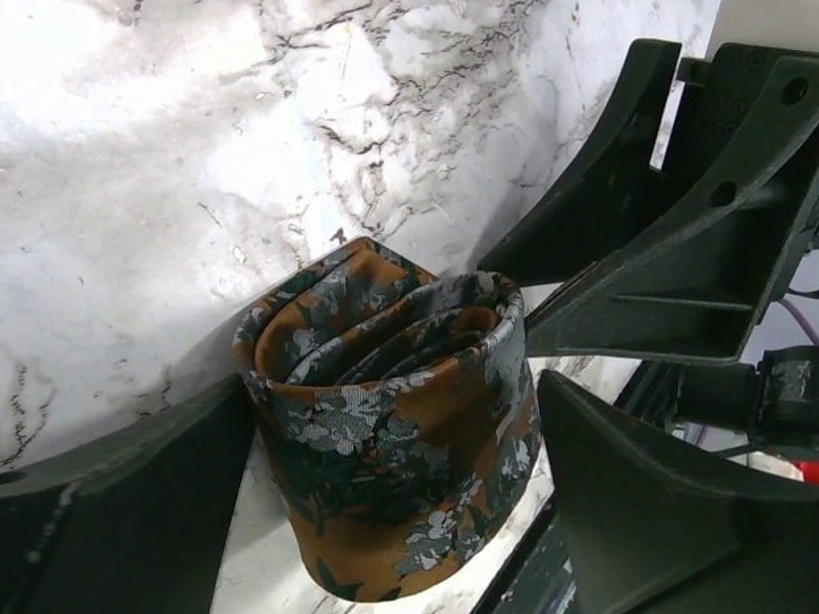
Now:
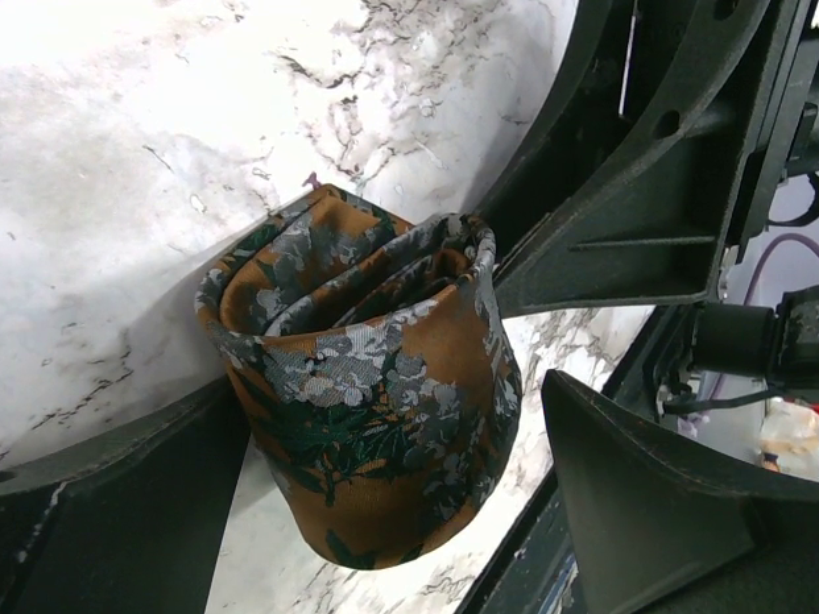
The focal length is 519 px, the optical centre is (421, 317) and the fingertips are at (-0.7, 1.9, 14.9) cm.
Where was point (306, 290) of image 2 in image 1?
[337, 332]
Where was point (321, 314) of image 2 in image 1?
[348, 353]
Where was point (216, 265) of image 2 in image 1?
[259, 304]
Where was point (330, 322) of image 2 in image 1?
[354, 361]
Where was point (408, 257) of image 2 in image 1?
[434, 307]
